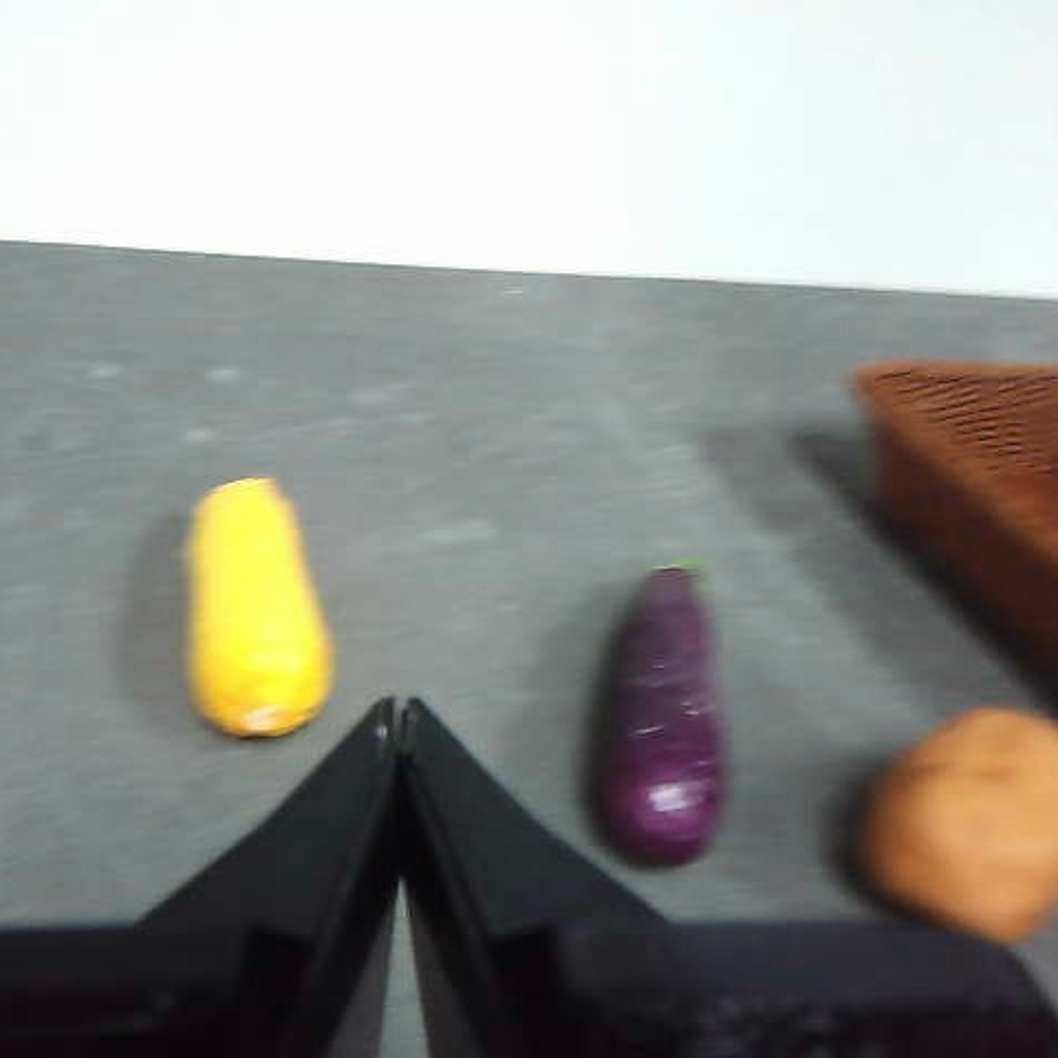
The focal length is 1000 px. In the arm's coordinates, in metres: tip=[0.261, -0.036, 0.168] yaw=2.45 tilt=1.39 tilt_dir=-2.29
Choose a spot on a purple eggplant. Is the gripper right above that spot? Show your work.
Purple eggplant: pixel (657, 761)
Where the gripper would land: below the picture
Error right in the picture: about 0.095 m
Error up in the picture: about 0.122 m
Picture right, in the arm's axes = (cos(yaw), sin(yaw)) = (cos(2.45), sin(2.45)) = (-0.770, 0.638)
Picture up, in the arm's axes = (-sin(yaw), cos(yaw)) = (-0.638, -0.770)
Move = error right * picture right + error up * picture up = 0.095 * (-0.770, 0.638) + 0.122 * (-0.638, -0.770) = (-0.151, -0.033) m
New position = tip + move = (0.261, -0.036) + (-0.151, -0.033) = (0.110, -0.069) m
Length of the move = sqrt((-0.151)^2 + (-0.033)^2) = 0.155 m
Lined up (within 0.02 m)? 0.155 >= 0.02, so no
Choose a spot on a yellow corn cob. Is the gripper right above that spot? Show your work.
Yellow corn cob: pixel (261, 649)
Where the gripper would land: below the picture
Error right in the picture: about -0.029 m
Error up in the picture: about 0.157 m
Picture right, in the arm's axes = (cos(yaw), sin(yaw)) = (cos(2.45), sin(2.45)) = (-0.770, 0.638)
Picture up, in the arm's axes = (-sin(yaw), cos(yaw)) = (-0.638, -0.770)
Move = error right * picture right + error up * picture up = -0.029 * (-0.770, 0.638) + 0.157 * (-0.638, -0.770) = (-0.078, -0.139) m
New position = tip + move = (0.261, -0.036) + (-0.078, -0.139) = (0.183, -0.175) m
Length of the move = sqrt((-0.078)^2 + (-0.139)^2) = 0.159 m
Lined up (within 0.02 m)? 0.159 >= 0.02, so no
